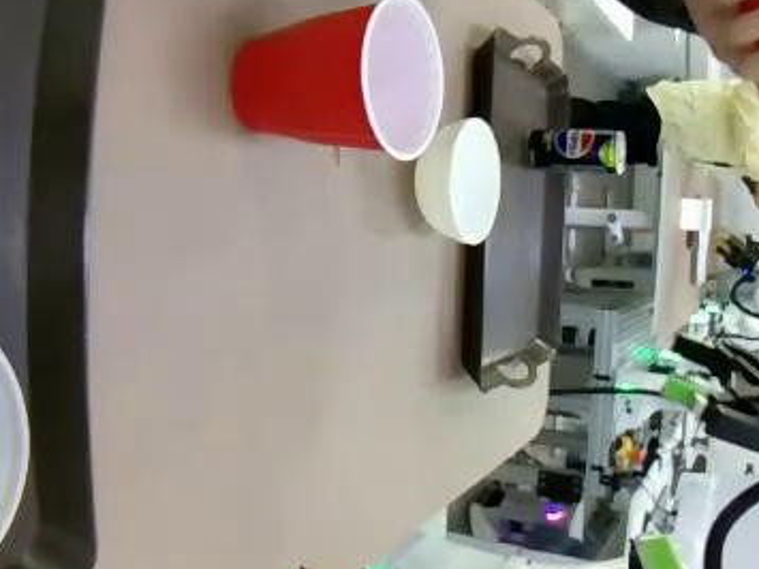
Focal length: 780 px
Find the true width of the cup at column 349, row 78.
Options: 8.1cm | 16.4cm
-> 8.1cm
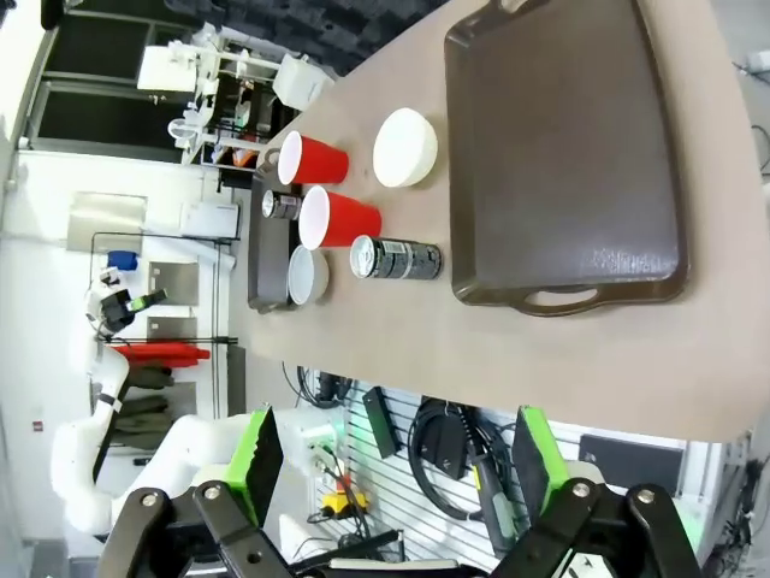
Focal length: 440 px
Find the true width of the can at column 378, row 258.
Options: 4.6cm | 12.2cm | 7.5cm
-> 4.6cm
